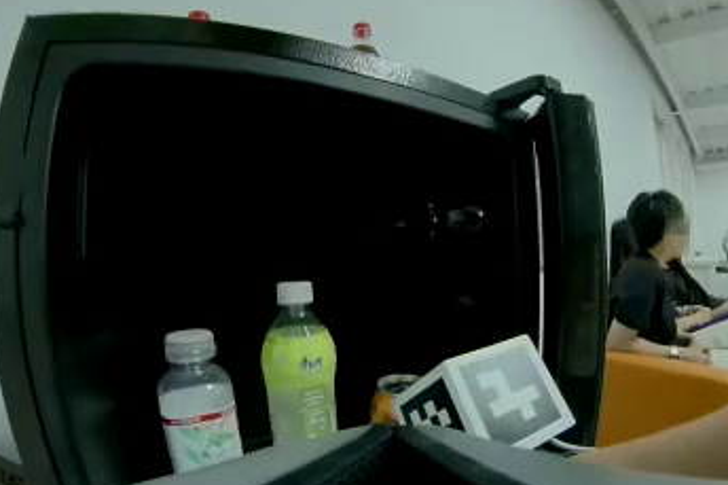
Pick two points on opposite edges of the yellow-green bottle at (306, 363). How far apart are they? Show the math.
Real size ≈ 6.1 cm
Edges: (263, 363), (335, 363)
Size in pixels = 335 - 263 = 72 px
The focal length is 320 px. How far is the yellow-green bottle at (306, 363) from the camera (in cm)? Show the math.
Depth = focal length × real size / size in pixels = 320 × 6.1 / 72 = 27.1 cm
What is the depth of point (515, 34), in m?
1.001
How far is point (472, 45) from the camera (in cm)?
85.8
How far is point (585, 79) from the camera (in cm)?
137.8
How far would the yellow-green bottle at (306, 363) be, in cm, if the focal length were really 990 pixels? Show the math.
Depth = focal length × real size / size in pixels = 990 × 6.1 / 72 = 83.9 cm
